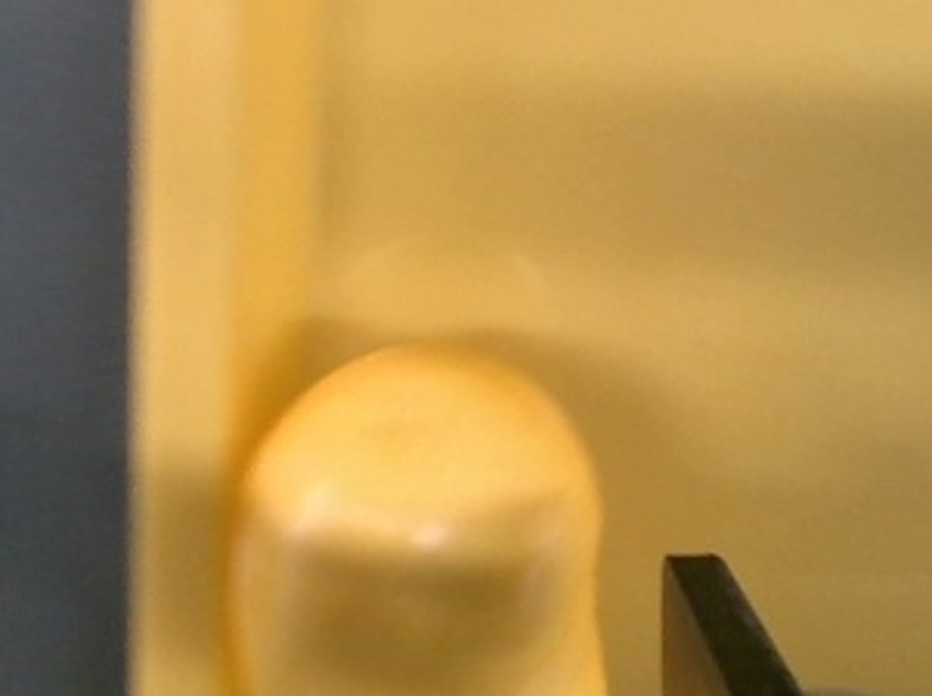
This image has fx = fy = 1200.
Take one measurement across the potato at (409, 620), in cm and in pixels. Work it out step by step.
Real span ≈ 6.0 cm
Edge pixels: (230, 629), (598, 611)
Span in the image = √((598 - 230)² + (629 - 611)²) = 368 px
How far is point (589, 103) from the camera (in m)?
0.207
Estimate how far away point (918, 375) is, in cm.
21.5
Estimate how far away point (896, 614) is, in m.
0.227
